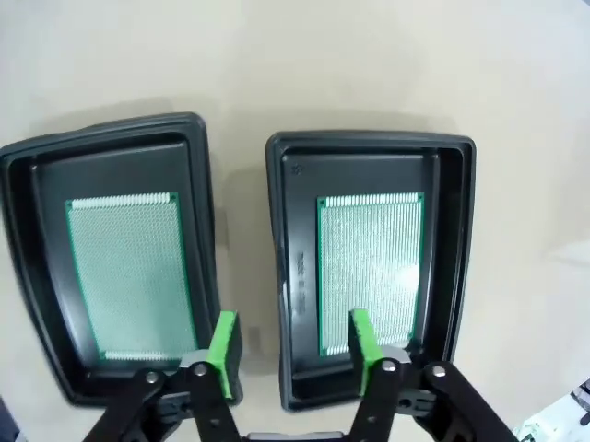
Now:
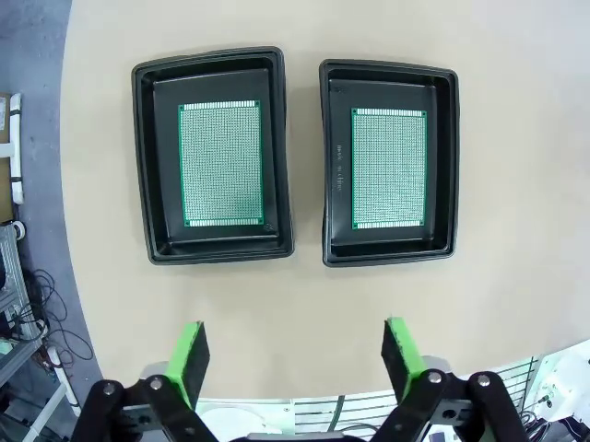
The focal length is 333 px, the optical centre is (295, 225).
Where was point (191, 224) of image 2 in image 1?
[107, 356]
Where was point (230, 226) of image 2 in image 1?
[157, 361]
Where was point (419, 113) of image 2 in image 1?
[415, 197]
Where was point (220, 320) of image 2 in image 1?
out of view
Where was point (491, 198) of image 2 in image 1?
[495, 289]
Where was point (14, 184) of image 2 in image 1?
out of view
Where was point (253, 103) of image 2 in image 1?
[167, 197]
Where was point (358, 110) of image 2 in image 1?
[327, 201]
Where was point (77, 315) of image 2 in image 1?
hidden
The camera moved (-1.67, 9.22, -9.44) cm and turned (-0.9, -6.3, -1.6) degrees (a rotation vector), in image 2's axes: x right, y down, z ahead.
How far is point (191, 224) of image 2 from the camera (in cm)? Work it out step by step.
Match in image 1: (107, 356)
Lens distortion: too large to triangulate
Depth ≈ 32.1 cm
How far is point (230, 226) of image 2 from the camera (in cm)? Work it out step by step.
Match in image 1: (157, 361)
Lens distortion: too large to triangulate
Depth ≈ 32.5 cm
